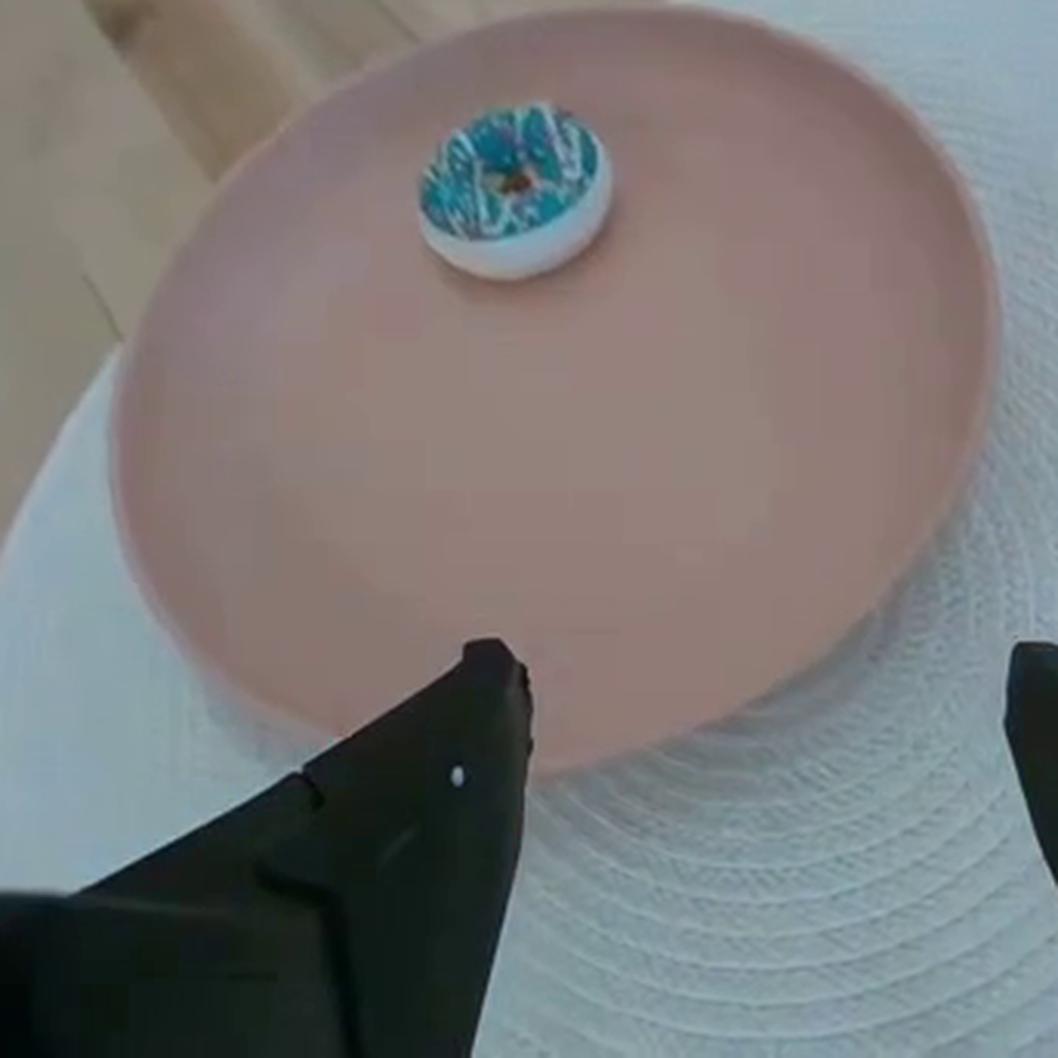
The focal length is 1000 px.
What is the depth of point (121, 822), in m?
0.209
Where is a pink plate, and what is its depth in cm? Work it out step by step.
Location: (704, 442)
Edge pixels: (127, 551), (976, 232)
Apparent size = sqrt((976 - 127)^2 + (551 - 232)^2) = 907 px
Real size ≈ 18.7 cm
Depth = focal length * real size / apparent size = 1000 * 18.7 / 907 = 20.6 cm
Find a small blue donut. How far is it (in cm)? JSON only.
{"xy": [513, 189], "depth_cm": 24.0}
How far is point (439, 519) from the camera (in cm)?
22.3
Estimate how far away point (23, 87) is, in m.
0.326
